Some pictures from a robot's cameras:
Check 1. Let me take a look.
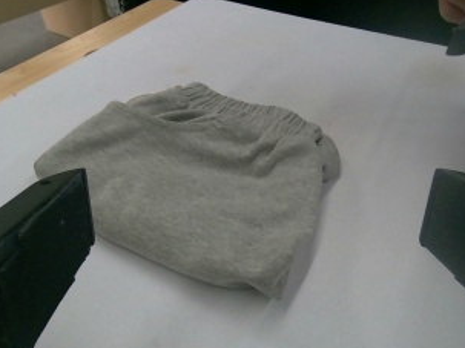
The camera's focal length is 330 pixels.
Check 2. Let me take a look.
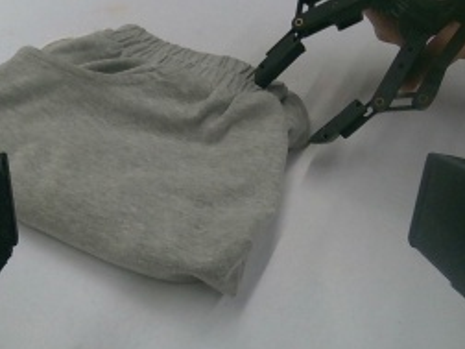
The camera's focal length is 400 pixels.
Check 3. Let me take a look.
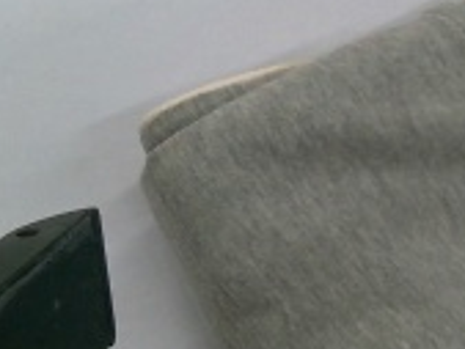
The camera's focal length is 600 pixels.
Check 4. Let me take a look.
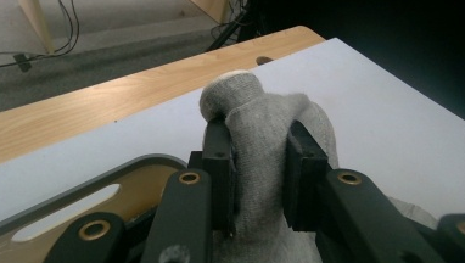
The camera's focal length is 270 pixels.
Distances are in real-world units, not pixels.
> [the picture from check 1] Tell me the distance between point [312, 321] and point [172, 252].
Roughly 0.101 metres.
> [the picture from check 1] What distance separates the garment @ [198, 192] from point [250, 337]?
Straight line: 0.110 metres.
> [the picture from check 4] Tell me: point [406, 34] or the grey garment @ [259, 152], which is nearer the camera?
Should be the grey garment @ [259, 152].
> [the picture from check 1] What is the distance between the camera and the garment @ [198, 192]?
Close to 0.261 metres.
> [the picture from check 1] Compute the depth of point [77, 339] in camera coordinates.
Its depth is about 0.202 metres.
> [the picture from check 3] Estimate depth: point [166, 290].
Approximately 0.161 metres.
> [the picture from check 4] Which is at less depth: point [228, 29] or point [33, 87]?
Point [33, 87] is nearer.
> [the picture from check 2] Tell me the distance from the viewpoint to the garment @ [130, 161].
Depth: 0.244 metres.
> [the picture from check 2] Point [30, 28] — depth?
About 0.359 metres from the camera.
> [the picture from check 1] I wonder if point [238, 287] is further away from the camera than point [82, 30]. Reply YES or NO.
NO
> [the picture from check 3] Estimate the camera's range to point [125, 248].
That's 0.165 metres.
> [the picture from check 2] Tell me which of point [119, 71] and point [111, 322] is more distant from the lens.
Point [119, 71] lies farther out.
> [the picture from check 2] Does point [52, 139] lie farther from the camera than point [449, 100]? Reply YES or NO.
NO
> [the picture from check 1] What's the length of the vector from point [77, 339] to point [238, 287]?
Somewhere around 0.106 metres.
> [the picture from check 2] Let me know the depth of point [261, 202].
It's 0.233 metres away.
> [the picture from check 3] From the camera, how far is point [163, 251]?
Approximately 0.166 metres.
